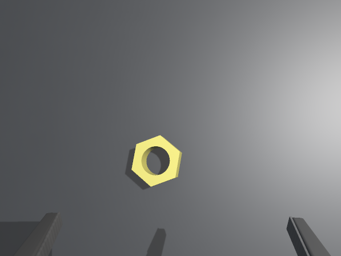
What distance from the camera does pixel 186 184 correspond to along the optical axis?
0.891ft

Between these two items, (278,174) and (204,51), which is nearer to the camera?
(278,174)

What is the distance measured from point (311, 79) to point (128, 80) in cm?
16.9

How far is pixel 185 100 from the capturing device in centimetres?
28.2

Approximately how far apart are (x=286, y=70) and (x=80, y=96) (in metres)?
0.197

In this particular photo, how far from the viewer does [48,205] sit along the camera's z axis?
28.6cm

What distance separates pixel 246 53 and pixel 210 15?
5.2 cm

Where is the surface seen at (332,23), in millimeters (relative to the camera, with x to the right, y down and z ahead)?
(148, -95, 273)

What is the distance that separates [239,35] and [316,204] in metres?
0.166

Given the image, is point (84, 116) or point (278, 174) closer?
point (278, 174)

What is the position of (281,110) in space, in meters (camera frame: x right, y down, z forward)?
(0.100, -0.016, 0.269)

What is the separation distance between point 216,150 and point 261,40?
0.366 ft

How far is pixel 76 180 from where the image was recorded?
28.5cm

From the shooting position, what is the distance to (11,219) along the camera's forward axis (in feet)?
0.948

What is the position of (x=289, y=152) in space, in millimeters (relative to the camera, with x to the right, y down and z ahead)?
(104, 22, 264)

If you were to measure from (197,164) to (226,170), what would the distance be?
0.026 m

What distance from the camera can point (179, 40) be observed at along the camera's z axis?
290 millimetres

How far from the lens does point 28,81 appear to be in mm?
305

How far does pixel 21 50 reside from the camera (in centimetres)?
31.1

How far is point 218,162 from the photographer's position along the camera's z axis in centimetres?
27.0
